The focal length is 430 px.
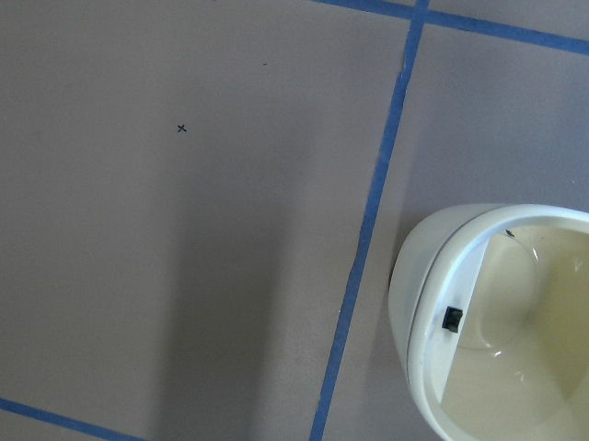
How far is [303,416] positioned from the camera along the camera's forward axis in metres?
0.361

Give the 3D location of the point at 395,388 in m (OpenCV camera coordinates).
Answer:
(0.083, 0.141, 0.353)

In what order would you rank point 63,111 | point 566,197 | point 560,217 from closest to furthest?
point 560,217 < point 566,197 < point 63,111

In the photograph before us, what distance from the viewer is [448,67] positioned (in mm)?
331

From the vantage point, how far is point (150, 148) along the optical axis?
354 mm

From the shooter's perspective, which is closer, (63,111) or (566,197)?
(566,197)

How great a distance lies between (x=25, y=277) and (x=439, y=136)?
0.370 metres

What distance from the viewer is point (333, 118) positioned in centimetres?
34.1

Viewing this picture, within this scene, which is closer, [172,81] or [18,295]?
[172,81]

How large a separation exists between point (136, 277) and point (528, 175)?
0.330m

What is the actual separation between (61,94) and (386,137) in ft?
0.896

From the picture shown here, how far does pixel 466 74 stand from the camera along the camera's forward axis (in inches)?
13.01

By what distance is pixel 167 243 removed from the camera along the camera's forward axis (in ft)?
1.179

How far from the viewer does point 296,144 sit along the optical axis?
0.345 metres

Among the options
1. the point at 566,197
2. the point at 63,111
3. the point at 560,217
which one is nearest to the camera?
the point at 560,217

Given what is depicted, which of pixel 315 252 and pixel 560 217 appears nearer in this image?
pixel 560 217

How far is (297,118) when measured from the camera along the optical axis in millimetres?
343

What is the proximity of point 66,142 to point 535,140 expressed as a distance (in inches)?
14.99

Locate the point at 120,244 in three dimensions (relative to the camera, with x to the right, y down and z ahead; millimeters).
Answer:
(-150, 22, 363)

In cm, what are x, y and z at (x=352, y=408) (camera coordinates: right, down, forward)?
(4.8, 15.9, 35.7)

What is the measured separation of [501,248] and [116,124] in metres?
0.327

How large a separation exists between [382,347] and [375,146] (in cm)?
16.5

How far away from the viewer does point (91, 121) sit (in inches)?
14.03
